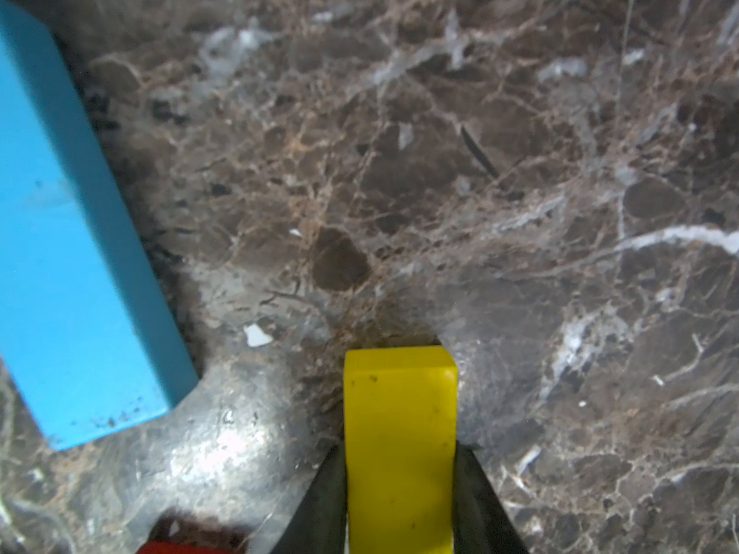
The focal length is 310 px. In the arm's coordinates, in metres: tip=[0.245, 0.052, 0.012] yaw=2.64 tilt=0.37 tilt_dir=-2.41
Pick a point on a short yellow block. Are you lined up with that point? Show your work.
Short yellow block: pixel (400, 405)
Spot straight below the gripper: (399, 461)
Gap right in the image ≈ -0.001 m
Gap up in the image ≈ 0.022 m
Image right, in the arm's axes = (cos(yaw), sin(yaw)) = (cos(2.64), sin(2.64)) = (-0.877, 0.481)
Image up, in the arm's axes = (-sin(yaw), cos(yaw)) = (-0.481, -0.877)
Move = gap right × image right + gap up × image up = -0.001 × (-0.877, 0.481) + 0.022 × (-0.481, -0.877) = (-0.010, -0.020) m
Target = tip + move = (0.245, 0.052) + (-0.010, -0.020) = (0.235, 0.032) m
Distance to move = √((-0.010)² + (-0.020)²) = 0.022 m
Lined up (within 0.02 m)? 0.022 ≥ 0.02, so no
